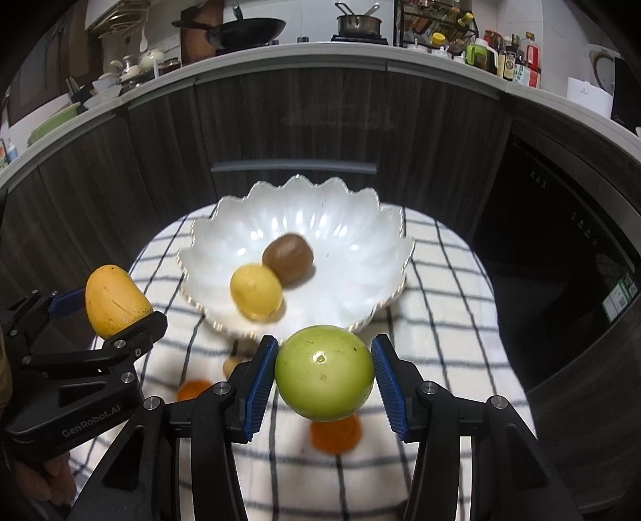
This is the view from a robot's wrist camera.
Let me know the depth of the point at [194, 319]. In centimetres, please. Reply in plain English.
The point at [194, 319] lies at roughly 28.0 centimetres from the camera.

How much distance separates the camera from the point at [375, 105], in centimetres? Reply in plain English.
The point at [375, 105] lies at roughly 57.6 centimetres from the camera.

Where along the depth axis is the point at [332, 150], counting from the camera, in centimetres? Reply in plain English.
Relative to the camera, the point at [332, 150] sits at a depth of 70.6 centimetres.

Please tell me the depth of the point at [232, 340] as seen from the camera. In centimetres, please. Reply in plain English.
In this image, the depth of the point at [232, 340] is roughly 26.4 centimetres.

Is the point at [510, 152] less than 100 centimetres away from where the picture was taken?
Yes.

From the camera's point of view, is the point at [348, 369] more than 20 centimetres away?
No.

